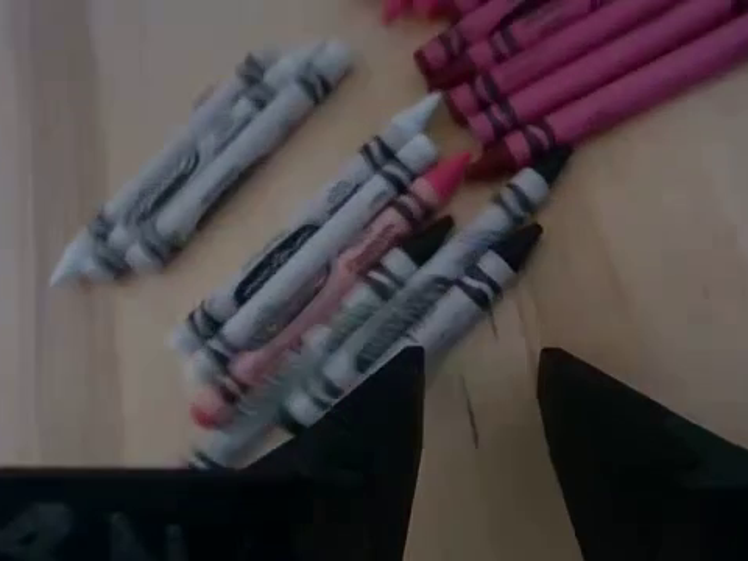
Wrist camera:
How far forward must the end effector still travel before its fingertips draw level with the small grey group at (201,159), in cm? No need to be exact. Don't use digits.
four centimetres
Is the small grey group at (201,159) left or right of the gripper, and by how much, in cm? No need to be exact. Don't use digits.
left by eight centimetres
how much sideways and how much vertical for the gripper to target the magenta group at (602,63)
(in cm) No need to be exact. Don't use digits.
right by three centimetres and up by six centimetres
